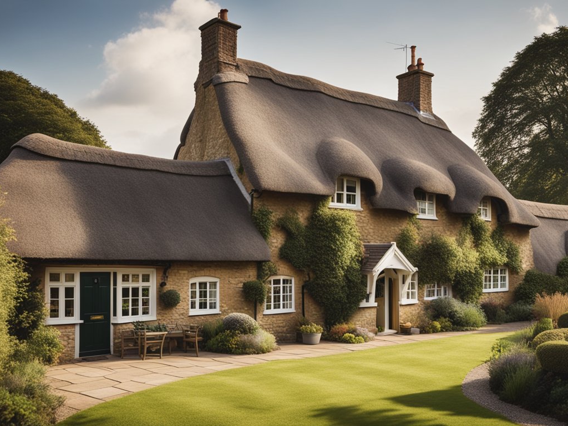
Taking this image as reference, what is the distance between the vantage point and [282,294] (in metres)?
18.4

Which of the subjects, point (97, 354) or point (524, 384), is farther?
point (97, 354)

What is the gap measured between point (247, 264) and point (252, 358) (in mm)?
3743

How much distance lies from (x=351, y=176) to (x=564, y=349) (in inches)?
438

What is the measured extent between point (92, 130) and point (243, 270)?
28353mm

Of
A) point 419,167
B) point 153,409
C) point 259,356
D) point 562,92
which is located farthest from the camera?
point 562,92

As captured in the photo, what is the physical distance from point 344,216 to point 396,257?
8.35 ft

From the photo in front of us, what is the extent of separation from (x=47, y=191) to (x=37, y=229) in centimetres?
147

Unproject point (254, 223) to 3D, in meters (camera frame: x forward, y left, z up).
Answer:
(17.87, 0.94, -0.33)

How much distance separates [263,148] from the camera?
18.2 meters

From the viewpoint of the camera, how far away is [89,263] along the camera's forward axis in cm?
1464

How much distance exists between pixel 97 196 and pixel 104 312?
3176 mm

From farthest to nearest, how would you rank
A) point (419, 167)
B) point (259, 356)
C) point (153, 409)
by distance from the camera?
1. point (419, 167)
2. point (259, 356)
3. point (153, 409)

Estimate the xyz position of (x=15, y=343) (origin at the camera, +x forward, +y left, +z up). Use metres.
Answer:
(11.69, 5.46, -2.66)

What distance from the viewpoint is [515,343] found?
14.9 metres

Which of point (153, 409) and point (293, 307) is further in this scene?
point (293, 307)

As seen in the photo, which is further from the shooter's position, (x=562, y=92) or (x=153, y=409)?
(x=562, y=92)

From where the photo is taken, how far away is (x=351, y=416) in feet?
29.6

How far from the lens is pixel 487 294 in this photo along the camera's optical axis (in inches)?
972

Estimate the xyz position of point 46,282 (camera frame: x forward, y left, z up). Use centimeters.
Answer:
(1416, 587, -172)

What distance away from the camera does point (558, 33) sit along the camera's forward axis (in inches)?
1439

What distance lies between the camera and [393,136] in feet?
78.7

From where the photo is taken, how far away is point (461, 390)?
35.1 ft
